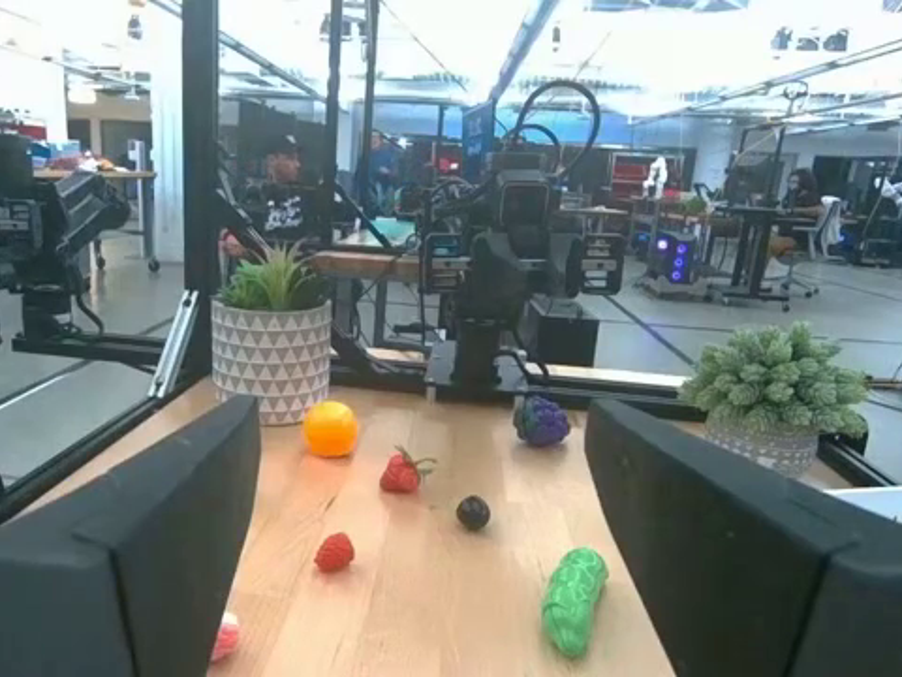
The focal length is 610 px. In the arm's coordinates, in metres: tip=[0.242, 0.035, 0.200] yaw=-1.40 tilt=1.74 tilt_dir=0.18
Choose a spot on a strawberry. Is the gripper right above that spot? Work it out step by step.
Strawberry: at (337, 551)
Going straight down, the gripper lands: below the picture
Gap right in the picture ≈ -0.023 m
Gap up in the picture ≈ 0.274 m
Picture right, in the arm's axes = (cos(yaw), sin(yaw)) = (cos(-1.40), sin(-1.40)) = (0.170, -0.985)
Picture up, in the arm's axes = (-sin(yaw), cos(yaw)) = (0.985, 0.170)
Move = gap right · picture right + gap up · picture up = -0.023 · (0.170, -0.985) + 0.274 · (0.985, 0.170) = (0.266, 0.069) m
Goal = tip + move = (0.242, 0.035) + (0.266, 0.069) = (0.508, 0.104) m
Length of the move = √(0.266² + 0.069²) = 0.275 m
Lined up (within 0.02 m)? 0.275 ≥ 0.02, so no
